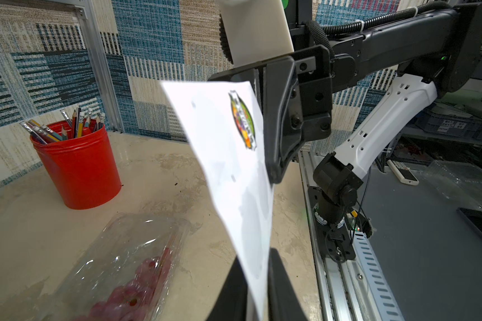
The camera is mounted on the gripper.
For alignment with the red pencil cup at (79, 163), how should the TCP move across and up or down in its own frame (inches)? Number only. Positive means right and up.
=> [-13.6, -3.7]
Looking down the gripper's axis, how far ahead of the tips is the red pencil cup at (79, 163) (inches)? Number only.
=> 9.9
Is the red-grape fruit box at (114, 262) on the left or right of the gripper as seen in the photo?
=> left
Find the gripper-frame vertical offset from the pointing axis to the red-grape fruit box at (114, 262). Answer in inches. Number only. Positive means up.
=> -8.5
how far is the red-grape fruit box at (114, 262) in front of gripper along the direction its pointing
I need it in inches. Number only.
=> 5.7
